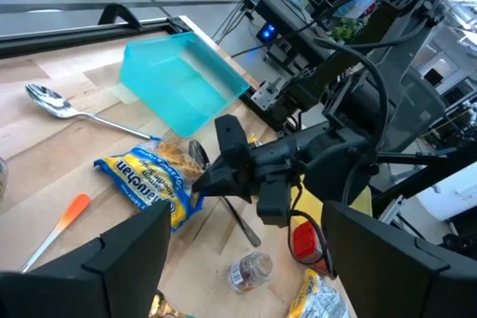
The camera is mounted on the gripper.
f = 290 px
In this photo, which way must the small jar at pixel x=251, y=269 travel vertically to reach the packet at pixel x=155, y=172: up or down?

up

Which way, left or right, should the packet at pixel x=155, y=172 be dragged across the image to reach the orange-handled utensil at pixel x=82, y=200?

left

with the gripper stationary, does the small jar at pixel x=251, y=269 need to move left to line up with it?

yes

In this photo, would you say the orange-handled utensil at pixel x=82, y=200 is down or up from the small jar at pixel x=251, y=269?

up

